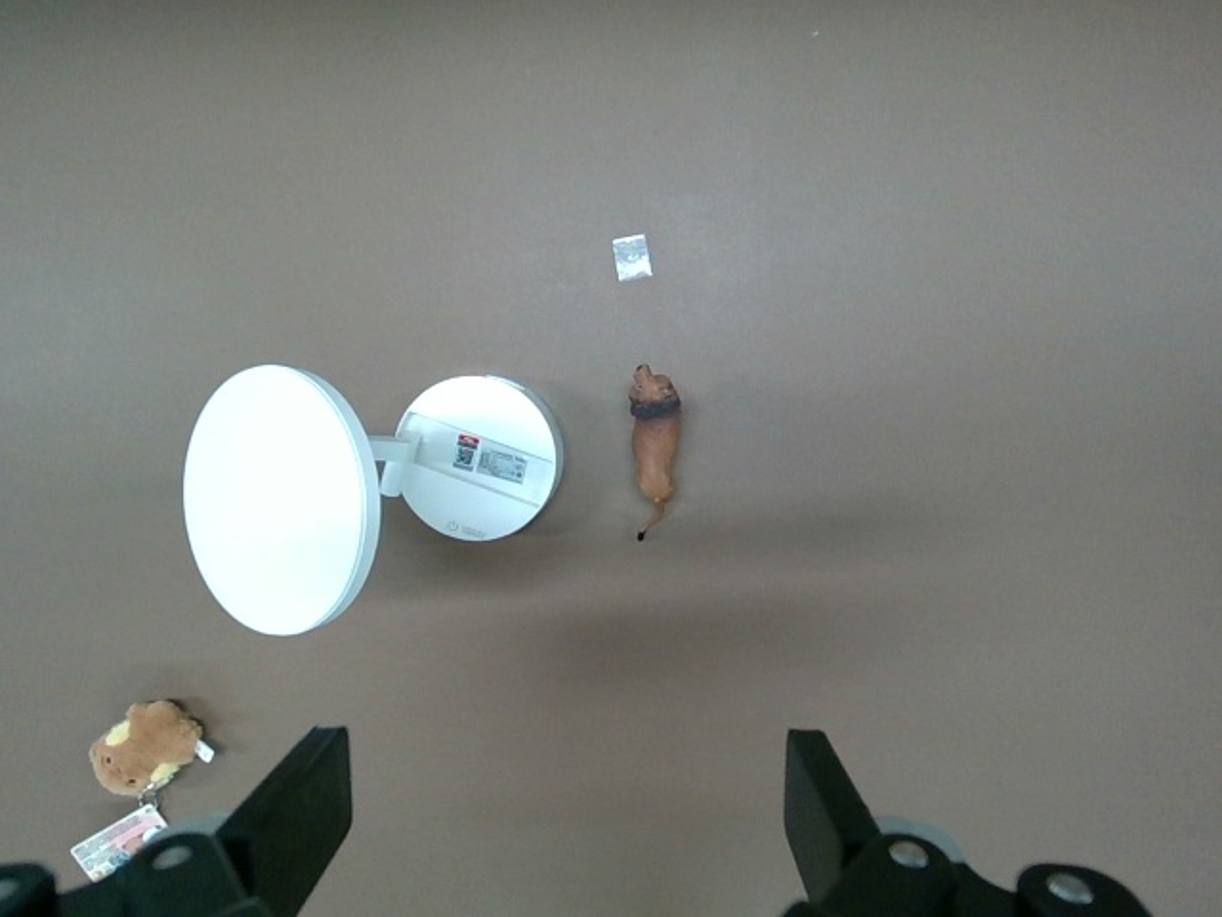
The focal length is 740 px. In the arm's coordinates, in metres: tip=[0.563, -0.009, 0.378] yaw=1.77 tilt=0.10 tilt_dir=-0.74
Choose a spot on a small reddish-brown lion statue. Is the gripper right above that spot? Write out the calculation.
Small reddish-brown lion statue: pixel (655, 405)
Where the gripper would land: (645, 481)
Gap right in the image ≈ 0.010 m
Gap up in the image ≈ 0.053 m
Image right, in the arm's axes = (cos(yaw), sin(yaw)) = (cos(1.77), sin(1.77)) = (-0.198, 0.980)
Image up, in the arm's axes = (-sin(yaw), cos(yaw)) = (-0.980, -0.198)
Move = gap right · image right + gap up · image up = 0.010 · (-0.198, 0.980) + 0.053 · (-0.980, -0.198) = (-0.054, -0.001) m
Target = tip + move = (0.563, -0.009) + (-0.054, -0.001) = (0.509, -0.010) m
Distance to move = √((-0.054)² + (-0.001)²) = 0.054 m
Lined up (within 0.02 m)? 0.054 ≥ 0.02, so no
